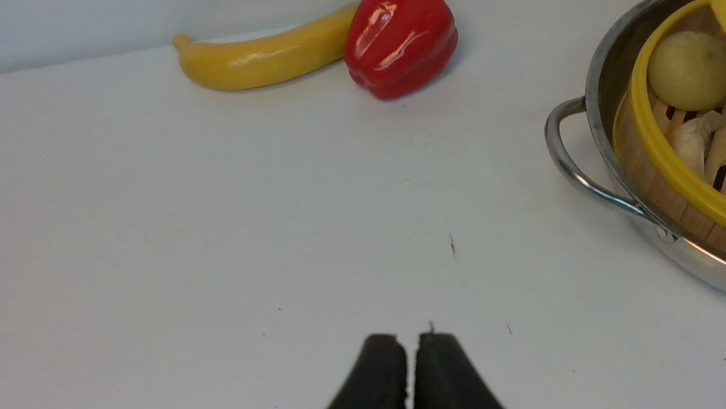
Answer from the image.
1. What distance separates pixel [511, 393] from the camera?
41.9 centimeters
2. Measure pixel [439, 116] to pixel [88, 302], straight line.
27.7 centimeters
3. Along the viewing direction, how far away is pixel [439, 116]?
55.8 centimeters
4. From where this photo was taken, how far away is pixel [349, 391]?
9.5 centimeters
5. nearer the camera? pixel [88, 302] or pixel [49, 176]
pixel [88, 302]
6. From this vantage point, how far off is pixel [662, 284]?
45.2 centimeters
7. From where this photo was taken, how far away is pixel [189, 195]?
53.4 centimeters
